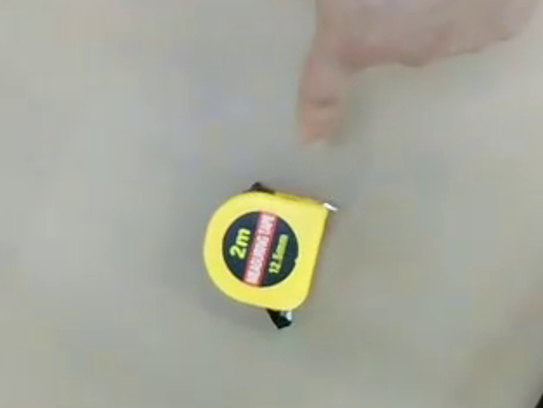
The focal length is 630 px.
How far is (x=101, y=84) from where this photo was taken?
0.333m

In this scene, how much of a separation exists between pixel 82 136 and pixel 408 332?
0.210 meters

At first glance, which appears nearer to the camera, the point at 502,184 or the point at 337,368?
the point at 502,184

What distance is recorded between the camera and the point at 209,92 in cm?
32.7

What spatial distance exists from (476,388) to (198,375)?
160 mm

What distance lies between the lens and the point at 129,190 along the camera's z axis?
34.0 centimetres

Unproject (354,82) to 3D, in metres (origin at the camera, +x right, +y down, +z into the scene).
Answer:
(0.042, -0.063, 0.319)

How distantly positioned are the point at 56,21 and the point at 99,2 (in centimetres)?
2.8

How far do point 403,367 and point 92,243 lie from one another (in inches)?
7.41

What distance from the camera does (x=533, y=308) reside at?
1.064 ft

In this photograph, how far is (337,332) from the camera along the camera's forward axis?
0.339m

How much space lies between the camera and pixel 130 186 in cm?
33.9

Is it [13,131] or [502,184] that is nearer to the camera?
[502,184]

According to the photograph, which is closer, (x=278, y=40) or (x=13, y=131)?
(x=278, y=40)

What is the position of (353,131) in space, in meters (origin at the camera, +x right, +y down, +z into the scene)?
(0.042, -0.038, 0.322)

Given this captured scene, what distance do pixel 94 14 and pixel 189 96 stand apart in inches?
2.83

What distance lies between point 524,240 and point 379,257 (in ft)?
0.264

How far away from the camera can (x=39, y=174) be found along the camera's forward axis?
1.131 feet

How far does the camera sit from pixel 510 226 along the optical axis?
1.049 ft

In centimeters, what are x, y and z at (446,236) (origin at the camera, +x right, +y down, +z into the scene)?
(9.3, 1.6, 32.5)

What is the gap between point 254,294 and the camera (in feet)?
1.041
